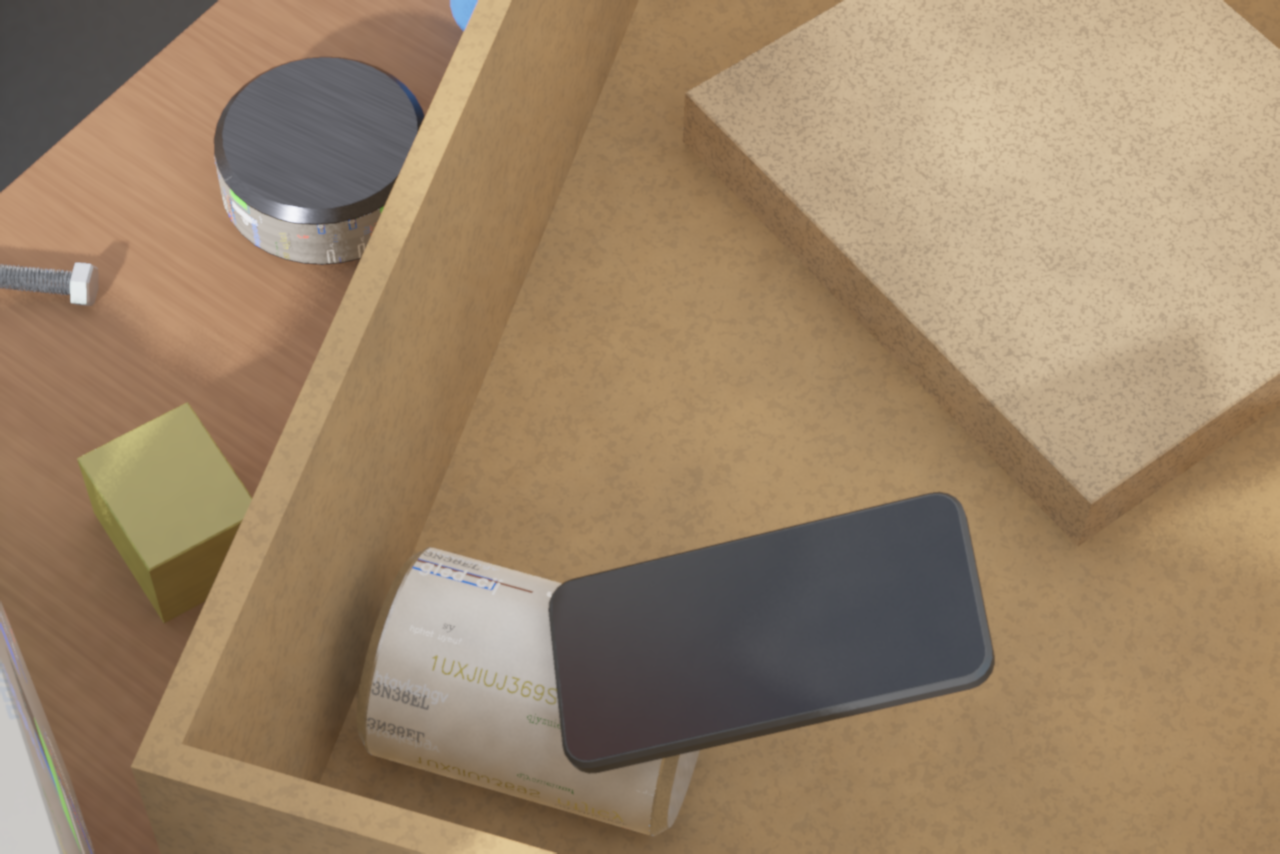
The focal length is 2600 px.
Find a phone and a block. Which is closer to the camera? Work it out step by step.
Phone: pixel (769, 633), depth: about 83.4 cm
Block: pixel (167, 506), depth: about 93.1 cm
Comparison: 83.4 < 93.1
Closer: phone
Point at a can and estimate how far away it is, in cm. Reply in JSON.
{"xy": [491, 695], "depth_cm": 85.9}
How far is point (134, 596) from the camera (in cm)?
95.6
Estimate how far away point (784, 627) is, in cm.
83.3
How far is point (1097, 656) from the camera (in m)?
0.946
